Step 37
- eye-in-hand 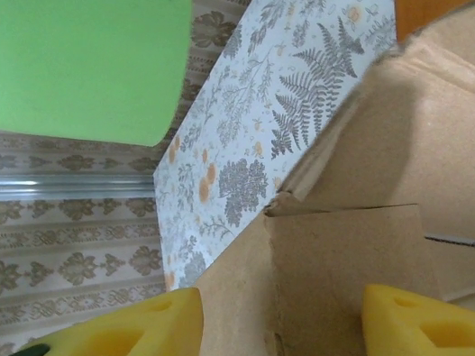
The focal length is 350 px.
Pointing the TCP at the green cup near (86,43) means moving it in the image up.
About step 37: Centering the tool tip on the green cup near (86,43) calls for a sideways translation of 5.6 cm left.
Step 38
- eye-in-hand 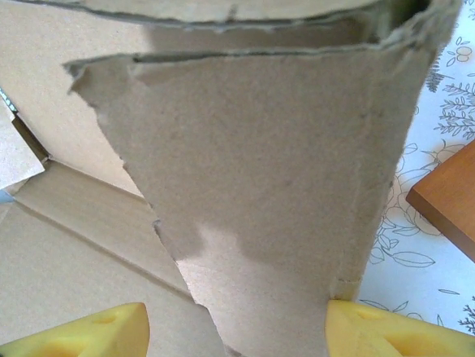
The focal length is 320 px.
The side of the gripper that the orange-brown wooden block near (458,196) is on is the right.
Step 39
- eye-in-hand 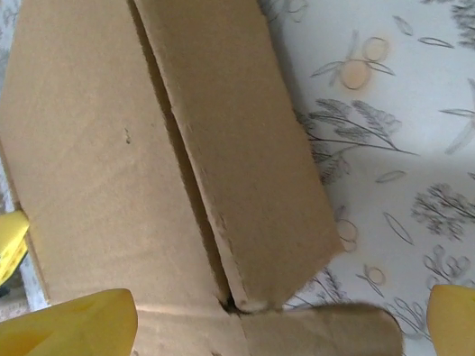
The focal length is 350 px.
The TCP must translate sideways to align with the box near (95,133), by 7.3 cm left.
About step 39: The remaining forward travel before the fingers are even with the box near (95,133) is 6.3 cm.
